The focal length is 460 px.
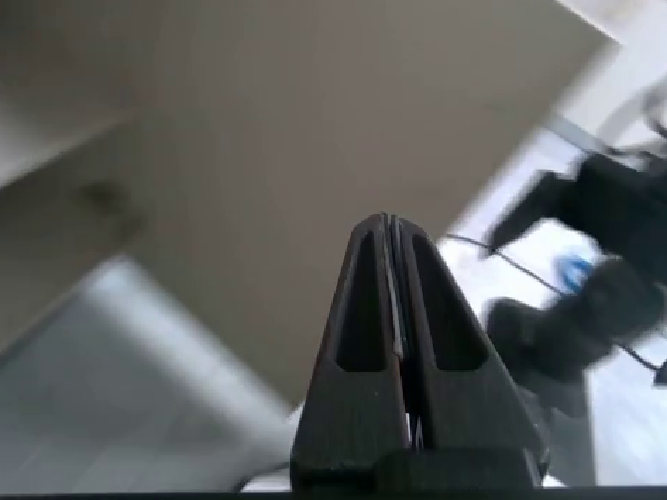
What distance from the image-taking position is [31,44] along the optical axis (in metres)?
0.595

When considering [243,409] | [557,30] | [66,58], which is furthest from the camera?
[243,409]

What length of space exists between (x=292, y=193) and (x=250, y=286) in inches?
8.08

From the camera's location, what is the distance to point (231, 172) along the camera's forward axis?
0.604 meters

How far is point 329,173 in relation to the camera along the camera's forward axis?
54.6cm

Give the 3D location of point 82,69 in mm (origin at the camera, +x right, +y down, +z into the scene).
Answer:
(-314, -226, 593)

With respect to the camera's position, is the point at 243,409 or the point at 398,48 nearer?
the point at 398,48

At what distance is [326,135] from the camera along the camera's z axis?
52.0cm

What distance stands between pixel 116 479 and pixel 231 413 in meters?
0.205

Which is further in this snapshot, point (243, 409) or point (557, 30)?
point (243, 409)

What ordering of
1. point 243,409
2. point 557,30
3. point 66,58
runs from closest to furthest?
point 557,30
point 66,58
point 243,409

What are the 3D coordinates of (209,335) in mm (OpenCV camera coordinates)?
(-228, 159, 863)

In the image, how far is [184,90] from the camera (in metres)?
0.550

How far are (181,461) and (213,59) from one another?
23.73 inches

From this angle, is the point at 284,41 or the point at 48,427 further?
the point at 48,427

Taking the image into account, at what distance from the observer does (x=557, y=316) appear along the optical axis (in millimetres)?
487

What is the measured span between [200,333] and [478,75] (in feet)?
2.195

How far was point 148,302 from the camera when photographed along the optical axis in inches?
34.23

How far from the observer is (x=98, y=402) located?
731 mm

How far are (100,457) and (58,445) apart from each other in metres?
0.059

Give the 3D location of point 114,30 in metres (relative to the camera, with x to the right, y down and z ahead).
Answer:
(-0.247, -0.249, 0.535)

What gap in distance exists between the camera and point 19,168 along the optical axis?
1.527 ft

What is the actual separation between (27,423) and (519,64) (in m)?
0.772
